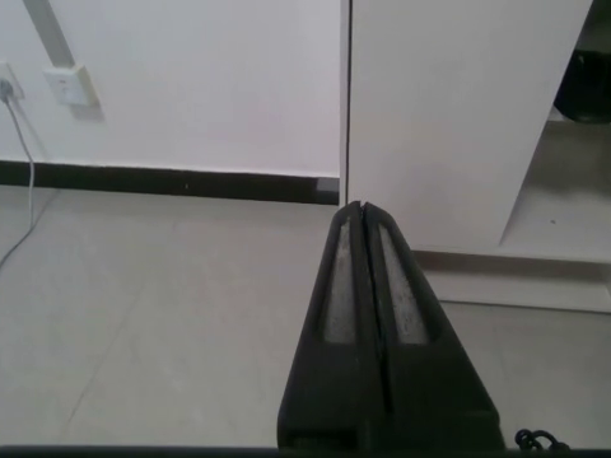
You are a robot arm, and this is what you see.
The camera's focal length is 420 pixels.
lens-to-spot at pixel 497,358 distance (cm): 65.1
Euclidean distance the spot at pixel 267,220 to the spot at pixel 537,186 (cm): 53.0
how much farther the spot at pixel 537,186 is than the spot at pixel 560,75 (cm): 28.7
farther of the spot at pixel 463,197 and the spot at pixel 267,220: spot at pixel 267,220
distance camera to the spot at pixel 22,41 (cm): 78.4
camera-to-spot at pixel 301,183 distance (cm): 89.8
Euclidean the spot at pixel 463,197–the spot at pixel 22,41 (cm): 81.9
